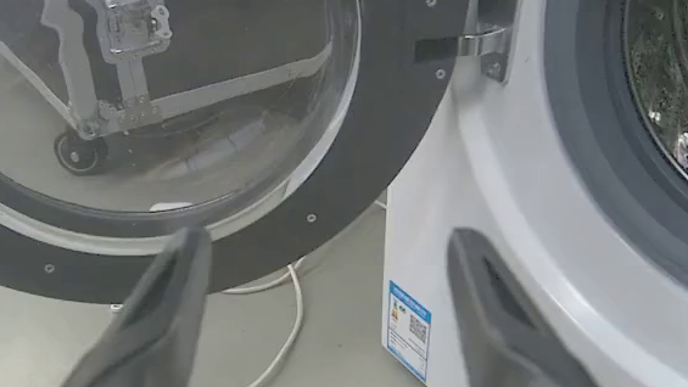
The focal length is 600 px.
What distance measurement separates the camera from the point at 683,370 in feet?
1.40

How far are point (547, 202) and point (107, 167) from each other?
332 millimetres

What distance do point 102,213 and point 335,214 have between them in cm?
19.1

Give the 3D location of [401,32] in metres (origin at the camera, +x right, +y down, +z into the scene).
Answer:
(0.040, -0.114, 0.429)

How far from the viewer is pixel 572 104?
44.1cm

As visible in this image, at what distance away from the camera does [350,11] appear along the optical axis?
0.33 metres

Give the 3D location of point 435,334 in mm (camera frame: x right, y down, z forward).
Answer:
(97, 150, 637)

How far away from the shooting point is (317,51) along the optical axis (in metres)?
0.34

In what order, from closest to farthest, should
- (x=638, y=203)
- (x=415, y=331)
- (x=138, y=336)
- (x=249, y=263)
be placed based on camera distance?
(x=138, y=336) → (x=638, y=203) → (x=249, y=263) → (x=415, y=331)

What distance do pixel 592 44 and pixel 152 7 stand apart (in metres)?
0.30

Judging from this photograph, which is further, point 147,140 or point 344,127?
point 344,127

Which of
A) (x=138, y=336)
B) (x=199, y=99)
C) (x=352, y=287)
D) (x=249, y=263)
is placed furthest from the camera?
(x=352, y=287)

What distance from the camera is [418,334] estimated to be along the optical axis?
665mm

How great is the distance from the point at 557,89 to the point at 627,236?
11.8cm

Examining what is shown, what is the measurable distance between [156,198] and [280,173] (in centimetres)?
7.9

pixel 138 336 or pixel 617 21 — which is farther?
pixel 617 21

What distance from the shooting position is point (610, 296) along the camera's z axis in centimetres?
46.2

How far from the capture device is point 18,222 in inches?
13.55

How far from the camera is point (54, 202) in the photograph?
0.35m

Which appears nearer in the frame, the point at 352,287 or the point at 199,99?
the point at 199,99

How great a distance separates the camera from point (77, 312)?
33.19 inches

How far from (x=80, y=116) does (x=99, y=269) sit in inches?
6.37

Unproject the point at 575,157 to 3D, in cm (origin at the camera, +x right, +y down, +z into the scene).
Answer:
(17.2, -2.7, 45.4)
